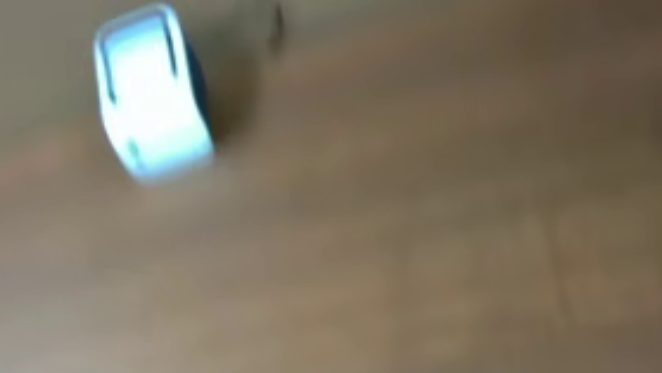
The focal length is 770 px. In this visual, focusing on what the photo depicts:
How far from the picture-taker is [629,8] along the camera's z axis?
66.4 centimetres

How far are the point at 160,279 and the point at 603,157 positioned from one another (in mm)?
361

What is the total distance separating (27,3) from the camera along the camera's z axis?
0.75 m

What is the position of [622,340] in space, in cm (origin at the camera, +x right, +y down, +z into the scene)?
(17.8, 9.5, 47.1)

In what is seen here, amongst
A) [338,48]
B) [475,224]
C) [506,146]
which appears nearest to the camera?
[475,224]

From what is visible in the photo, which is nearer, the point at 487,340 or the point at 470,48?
the point at 487,340

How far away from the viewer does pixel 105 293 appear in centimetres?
64.5

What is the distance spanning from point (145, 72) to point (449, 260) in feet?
1.11

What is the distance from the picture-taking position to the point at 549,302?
1.655ft

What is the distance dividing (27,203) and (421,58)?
414 millimetres

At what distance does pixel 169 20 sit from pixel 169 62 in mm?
49

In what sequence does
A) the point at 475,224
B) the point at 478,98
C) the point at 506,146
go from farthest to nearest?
the point at 478,98 > the point at 506,146 > the point at 475,224

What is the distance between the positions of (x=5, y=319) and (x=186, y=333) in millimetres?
193

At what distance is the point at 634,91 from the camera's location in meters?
0.60

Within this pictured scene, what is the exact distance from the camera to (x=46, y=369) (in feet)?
2.00

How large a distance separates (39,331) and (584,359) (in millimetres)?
441

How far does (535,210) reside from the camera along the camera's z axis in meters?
0.56

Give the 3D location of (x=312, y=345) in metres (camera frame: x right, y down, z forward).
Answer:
(-0.014, 0.114, 0.544)

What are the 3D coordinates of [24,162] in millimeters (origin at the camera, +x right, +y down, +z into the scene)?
(-330, -25, 817)

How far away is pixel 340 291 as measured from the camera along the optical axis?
0.57 m

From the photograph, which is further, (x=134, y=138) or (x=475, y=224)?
(x=134, y=138)

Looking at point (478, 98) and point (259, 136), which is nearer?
point (478, 98)

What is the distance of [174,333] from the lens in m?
0.59
